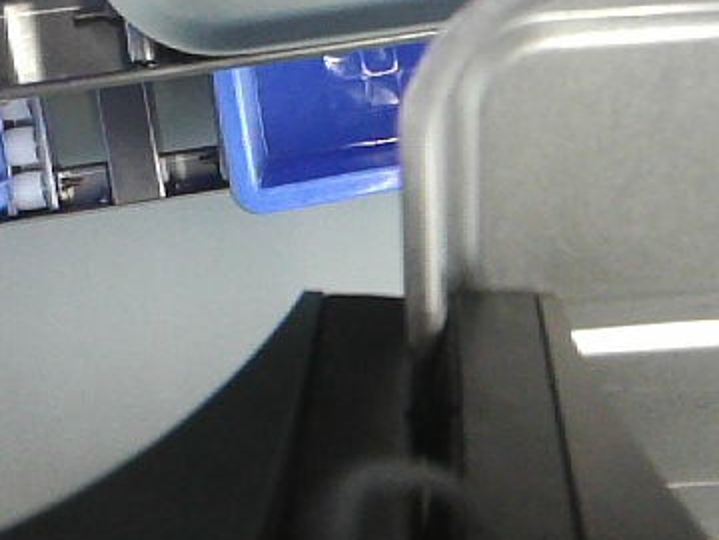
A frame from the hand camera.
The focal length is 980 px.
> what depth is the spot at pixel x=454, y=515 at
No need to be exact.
8 cm
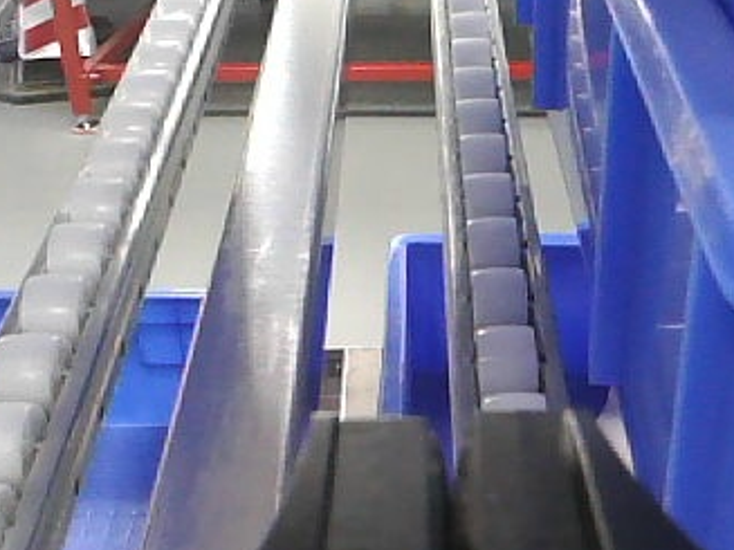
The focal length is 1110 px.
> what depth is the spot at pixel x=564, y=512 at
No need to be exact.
10 cm
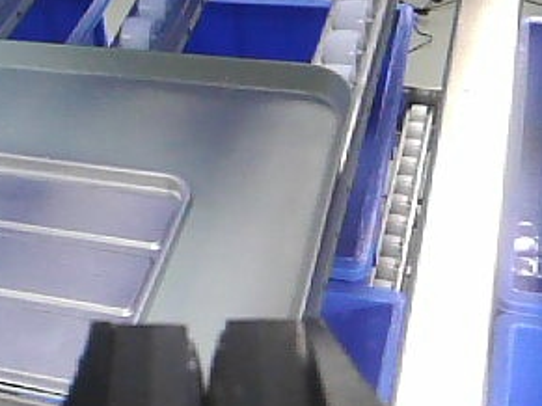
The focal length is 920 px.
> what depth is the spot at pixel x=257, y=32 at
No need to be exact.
135 cm
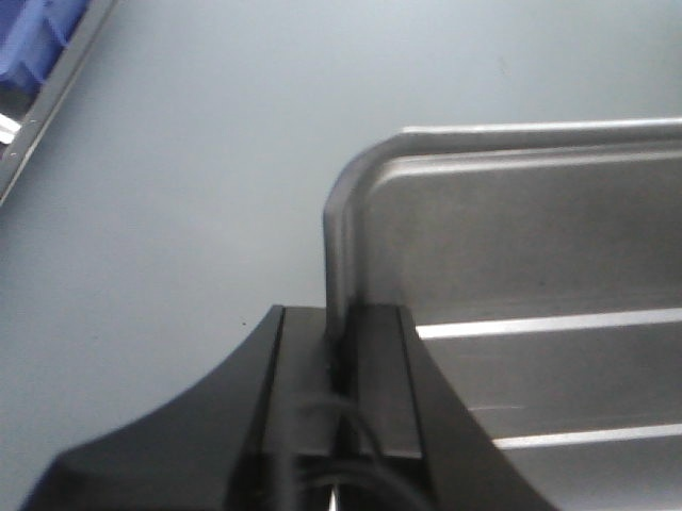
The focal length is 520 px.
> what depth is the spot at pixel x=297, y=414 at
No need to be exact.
8 cm
